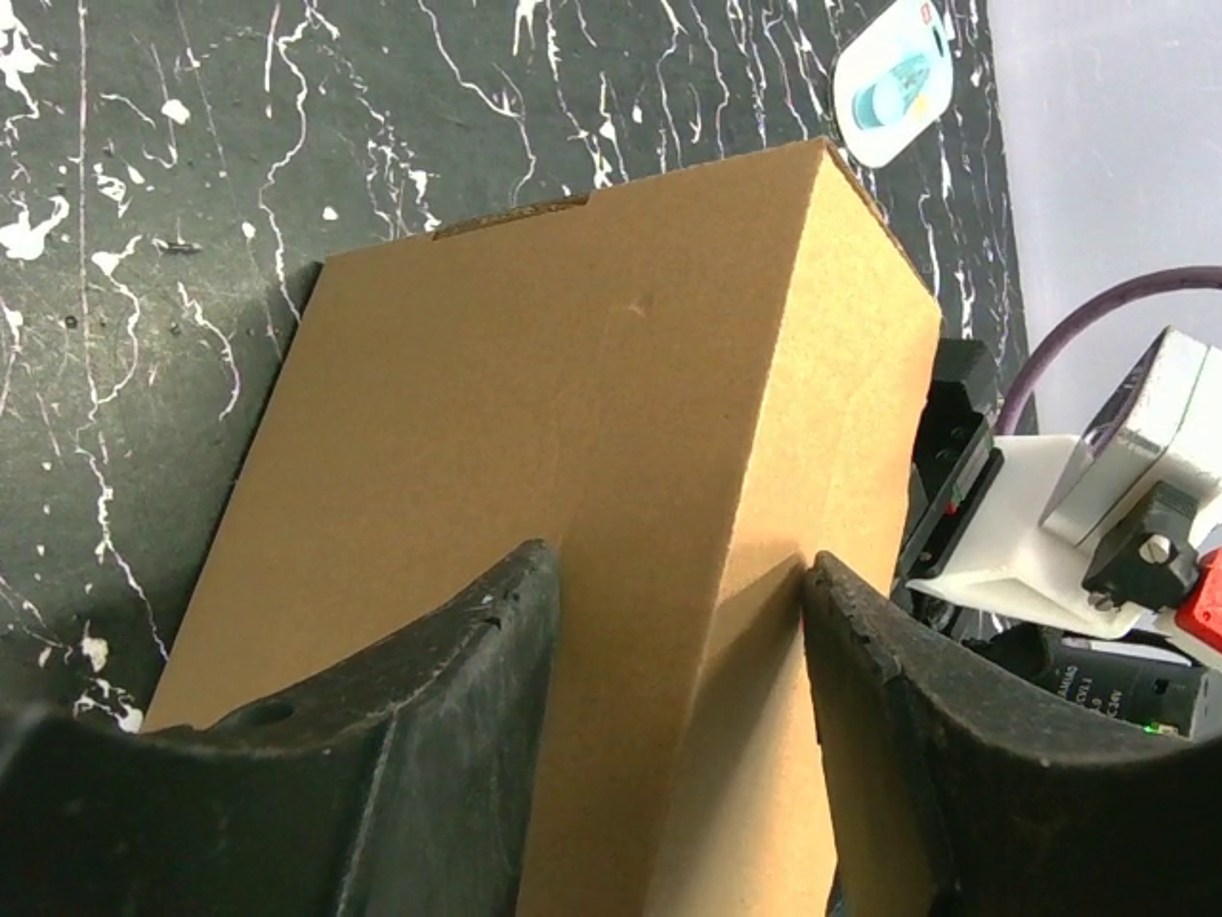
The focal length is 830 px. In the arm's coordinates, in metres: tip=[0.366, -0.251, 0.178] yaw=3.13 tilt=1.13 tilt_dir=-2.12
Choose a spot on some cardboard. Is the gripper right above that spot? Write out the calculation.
Cardboard: pixel (611, 377)
Where the gripper would land: (676, 564)
Offset right in the picture: about -0.004 m
Offset up in the picture: about 0.034 m
Picture right, in the arm's axes = (cos(yaw), sin(yaw)) = (cos(3.13), sin(3.13)) = (-1.000, 0.012)
Picture up, in the arm's axes = (-sin(yaw), cos(yaw)) = (-0.012, -1.000)
Move = offset right * picture right + offset up * picture up = -0.004 * (-1.000, 0.012) + 0.034 * (-0.012, -1.000) = (0.004, -0.034) m
Target = tip + move = (0.366, -0.251) + (0.004, -0.034) = (0.370, -0.285) m
Distance to move = sqrt(0.004^2 + (-0.034)^2) = 0.034 m
Lined up (within 0.02 m)? 0.034 >= 0.02, so no
